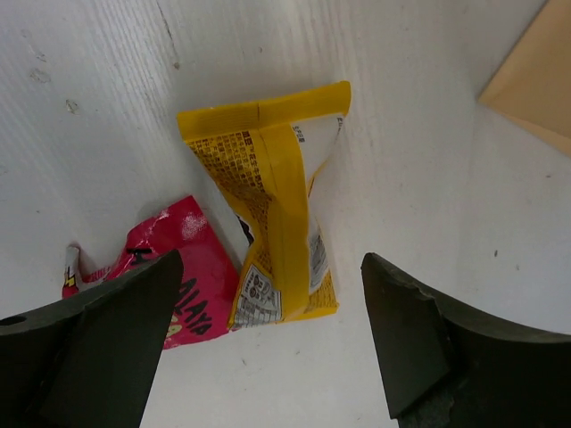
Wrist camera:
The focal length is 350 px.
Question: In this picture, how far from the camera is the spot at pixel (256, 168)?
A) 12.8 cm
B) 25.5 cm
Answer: A

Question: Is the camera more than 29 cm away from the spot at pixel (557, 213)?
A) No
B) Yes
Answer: A

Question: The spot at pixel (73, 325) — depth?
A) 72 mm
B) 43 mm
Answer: A

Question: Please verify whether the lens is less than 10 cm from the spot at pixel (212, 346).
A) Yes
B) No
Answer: B

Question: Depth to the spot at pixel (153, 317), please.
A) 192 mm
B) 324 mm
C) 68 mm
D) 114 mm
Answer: D

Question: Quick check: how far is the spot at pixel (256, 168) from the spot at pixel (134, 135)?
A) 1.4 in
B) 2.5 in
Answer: B

